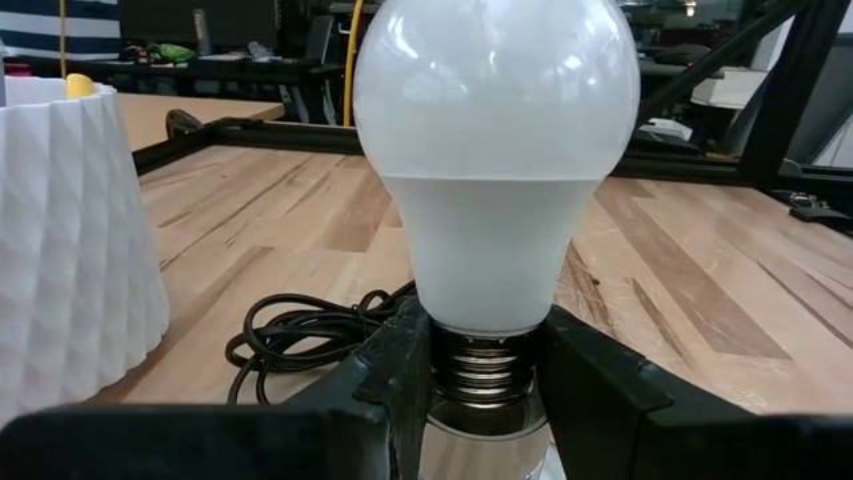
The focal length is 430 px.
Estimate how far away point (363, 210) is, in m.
0.41
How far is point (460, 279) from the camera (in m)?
0.09
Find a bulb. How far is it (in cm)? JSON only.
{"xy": [496, 99], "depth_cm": 6.6}
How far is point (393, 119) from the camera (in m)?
0.07
